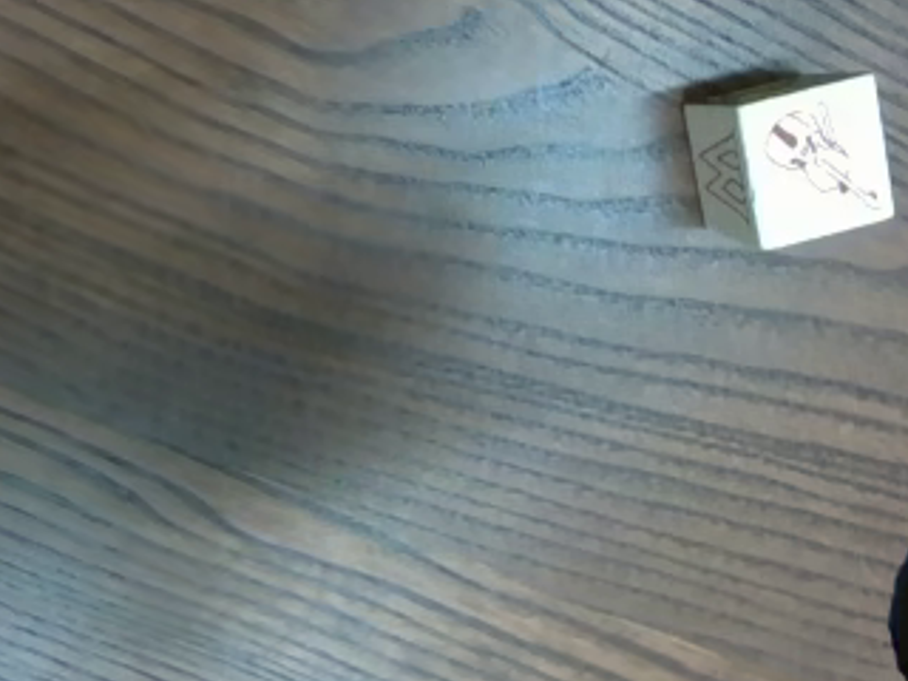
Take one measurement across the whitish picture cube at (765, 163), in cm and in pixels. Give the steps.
Real size ~ 4.1 cm
Endpoints: (691, 174), (885, 146)
Size in pixels = sqrt((885 - 691)**2 + (174 - 146)**2) = 196 px
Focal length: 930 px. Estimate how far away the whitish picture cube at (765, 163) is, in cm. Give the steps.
Depth = focal length * real size / size in pixels = 930 * 4.1 / 196 = 19.5 cm
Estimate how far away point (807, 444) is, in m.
0.232
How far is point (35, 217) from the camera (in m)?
0.205
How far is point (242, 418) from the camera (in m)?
0.217
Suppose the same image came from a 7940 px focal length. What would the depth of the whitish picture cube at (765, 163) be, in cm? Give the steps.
Depth = focal length * real size / size in pixels = 7940 * 4.1 / 196 = 166.1 cm
